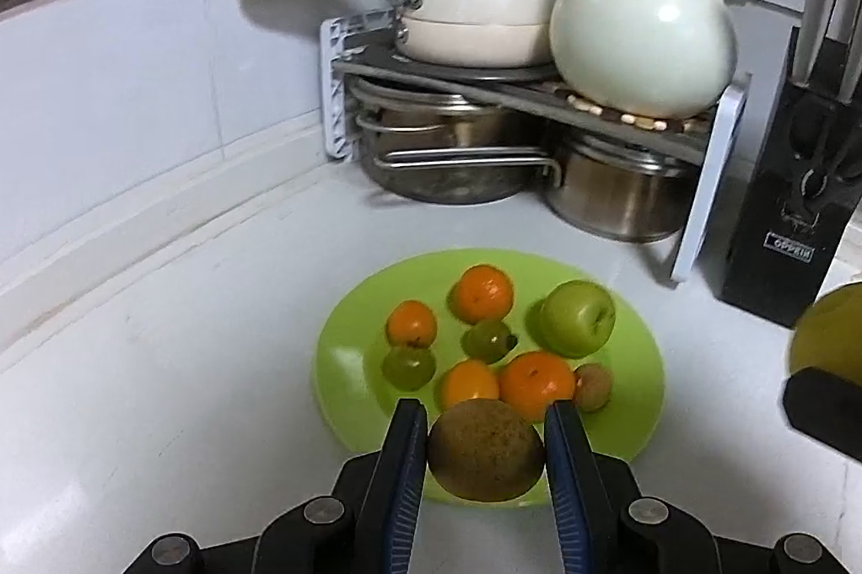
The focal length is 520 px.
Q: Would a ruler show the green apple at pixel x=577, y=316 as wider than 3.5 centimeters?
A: yep
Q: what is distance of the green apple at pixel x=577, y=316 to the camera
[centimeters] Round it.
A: Roughly 32 centimeters from the viewpoint.
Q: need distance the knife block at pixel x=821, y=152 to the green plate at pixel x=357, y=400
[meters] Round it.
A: Just about 0.35 meters.
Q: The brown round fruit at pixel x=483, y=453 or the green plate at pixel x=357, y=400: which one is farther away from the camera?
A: The green plate lies farther out.
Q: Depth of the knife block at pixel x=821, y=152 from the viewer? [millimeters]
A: I'd say 300 millimeters.
